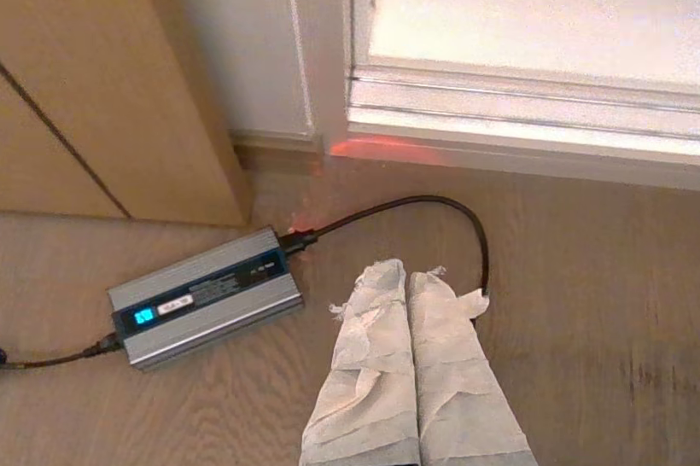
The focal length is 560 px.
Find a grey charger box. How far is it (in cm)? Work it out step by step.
Location: (223, 291)
Edges: (118, 333), (287, 265)
Span in pixels = √((287 − 118)² + (333 − 265)²) = 182 px
Real span ≈ 22.6 cm
Distance from the camera = focal length × real span / span in pixels = 560 × 22.6 / 182 = 69.5 cm
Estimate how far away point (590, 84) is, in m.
0.772
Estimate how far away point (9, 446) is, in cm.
71.3
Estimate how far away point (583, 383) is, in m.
0.727
